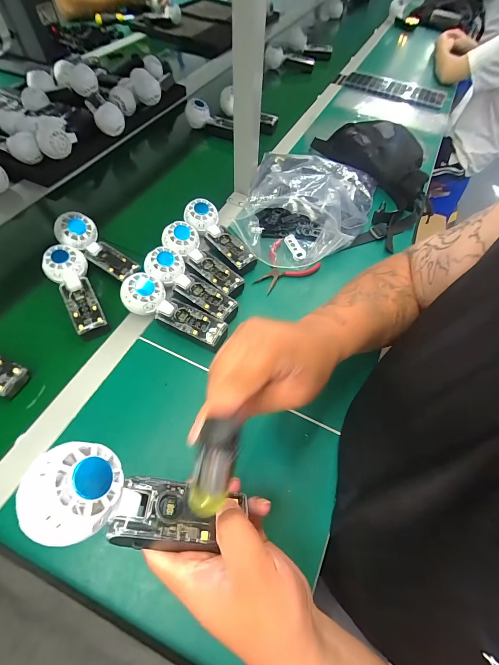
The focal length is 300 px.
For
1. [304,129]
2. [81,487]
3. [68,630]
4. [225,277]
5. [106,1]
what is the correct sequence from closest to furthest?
[81,487]
[68,630]
[225,277]
[304,129]
[106,1]

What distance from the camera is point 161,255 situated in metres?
0.483

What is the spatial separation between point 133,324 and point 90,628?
1.136 feet

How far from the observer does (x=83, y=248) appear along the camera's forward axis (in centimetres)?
53.2

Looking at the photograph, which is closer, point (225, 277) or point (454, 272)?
point (454, 272)

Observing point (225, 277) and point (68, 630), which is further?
point (225, 277)

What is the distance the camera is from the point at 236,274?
0.511 meters

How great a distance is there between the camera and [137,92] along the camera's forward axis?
80.8cm

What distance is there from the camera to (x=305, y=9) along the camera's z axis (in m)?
1.406

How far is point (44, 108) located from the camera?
2.602 feet

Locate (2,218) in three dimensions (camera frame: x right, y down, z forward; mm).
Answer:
(-536, -246, 649)

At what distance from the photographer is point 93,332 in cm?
45.6

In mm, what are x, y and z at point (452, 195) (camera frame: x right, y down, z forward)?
(1081, -731, 1595)

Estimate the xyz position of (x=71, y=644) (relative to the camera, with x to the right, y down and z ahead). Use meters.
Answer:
(-0.162, 0.284, 0.272)

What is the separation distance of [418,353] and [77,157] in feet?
2.746

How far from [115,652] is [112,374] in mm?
288

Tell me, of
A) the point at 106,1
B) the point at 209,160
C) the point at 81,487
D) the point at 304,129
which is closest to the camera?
the point at 81,487

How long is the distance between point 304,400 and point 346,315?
10.9cm

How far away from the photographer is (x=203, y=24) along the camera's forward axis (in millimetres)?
1308

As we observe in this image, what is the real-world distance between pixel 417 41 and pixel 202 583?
87.05 inches

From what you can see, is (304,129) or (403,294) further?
(304,129)

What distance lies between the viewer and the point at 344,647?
0.743 feet

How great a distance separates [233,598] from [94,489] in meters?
0.119
